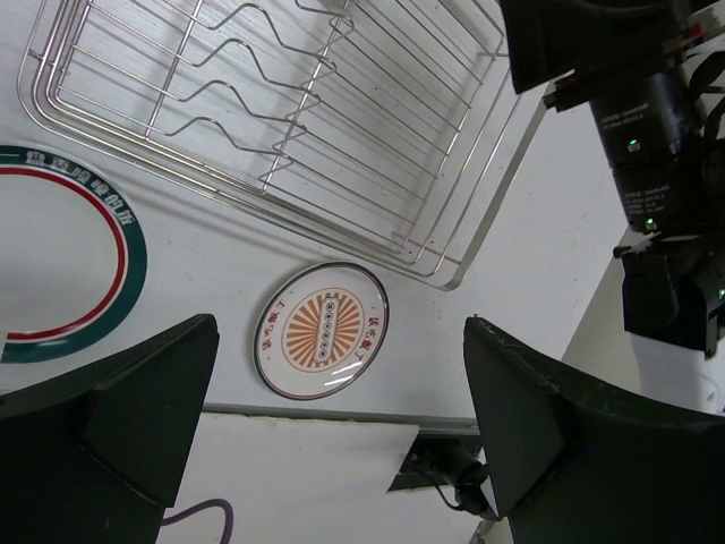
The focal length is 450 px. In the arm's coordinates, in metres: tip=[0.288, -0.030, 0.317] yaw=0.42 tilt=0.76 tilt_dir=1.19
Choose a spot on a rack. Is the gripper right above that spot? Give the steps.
Rack: pixel (346, 121)
Spot straight below the gripper: (150, 185)
Gap right in the image ≈ 0.199 m
Gap up in the image ≈ 0.046 m
Image right, in the arm's axes = (cos(yaw), sin(yaw)) = (cos(0.42), sin(0.42)) = (0.913, 0.408)
Image up, in the arm's axes = (-sin(yaw), cos(yaw)) = (-0.408, 0.913)
Move = gap right × image right + gap up × image up = 0.199 × (0.913, 0.408) + 0.046 × (-0.408, 0.913) = (0.163, 0.123) m
New position = tip + move = (0.288, -0.030) + (0.163, 0.123) = (0.451, 0.093) m
Distance to move = √(0.163² + 0.123²) = 0.204 m
Lined up (within 0.02 m)? 0.204 ≥ 0.02, so no
